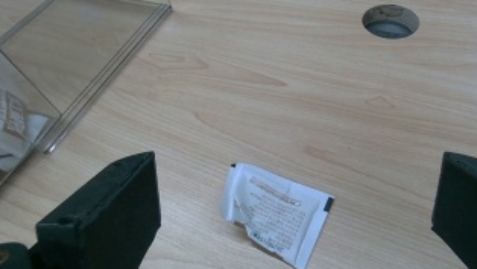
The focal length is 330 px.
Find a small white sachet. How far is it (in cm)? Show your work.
Pixel: (277, 215)
Endpoints: (223, 194), (320, 235)
Apparent size = √((320 - 223)² + (235 - 194)²) = 105 px
Physical size ≈ 6.2 cm
Depth = focal length × physical size / apparent size = 330 × 6.2 / 105 = 19.5 cm
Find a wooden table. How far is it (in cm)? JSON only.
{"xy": [420, 116], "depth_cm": 23.6}
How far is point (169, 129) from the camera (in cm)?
25.0
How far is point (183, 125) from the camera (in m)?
0.25
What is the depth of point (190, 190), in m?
0.22
